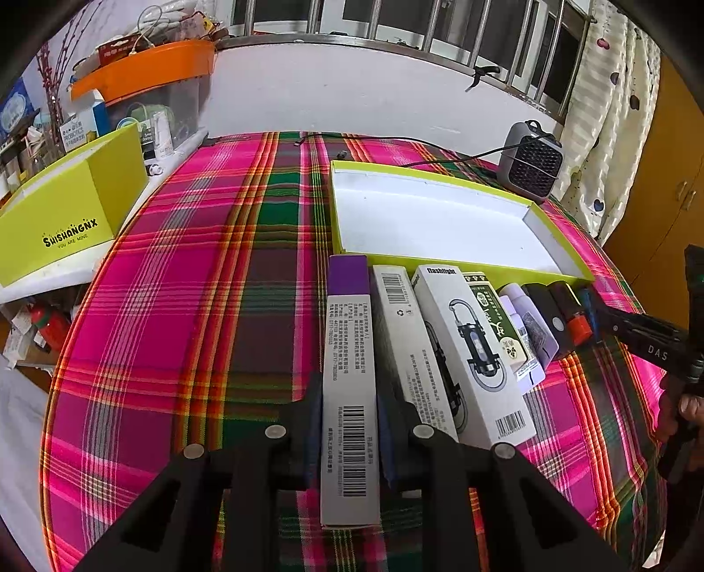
1. i need the depth for the point at (528,221)
about 30.1 cm
2. How much farther than the point at (219,290) is the point at (524,254) from the camera?
about 7.7 cm
3. Which one is farther, camera-wise: the point at (467,248) or the point at (376,537)?
the point at (467,248)
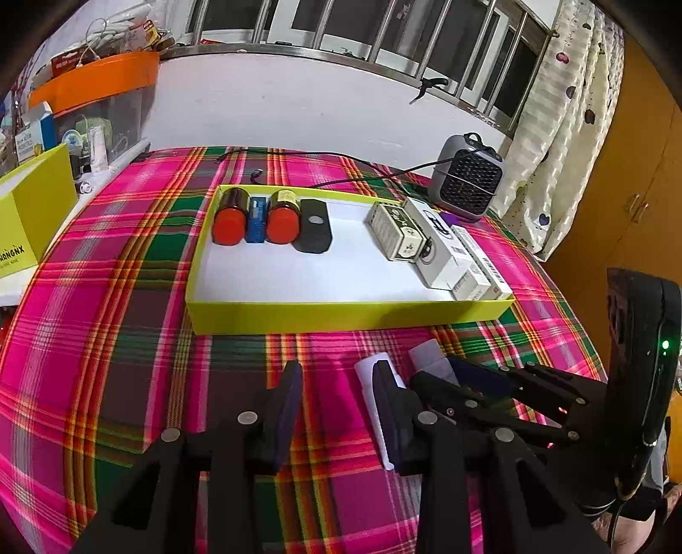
4. i need the depth for the point at (187,345)
about 14.9 cm
5. How much farther than the point at (327,328) is the point at (183,120) from the camera?
about 24.7 cm
6. Which one is farther, camera-wise: the point at (538,407) or the point at (498,495)?
the point at (538,407)
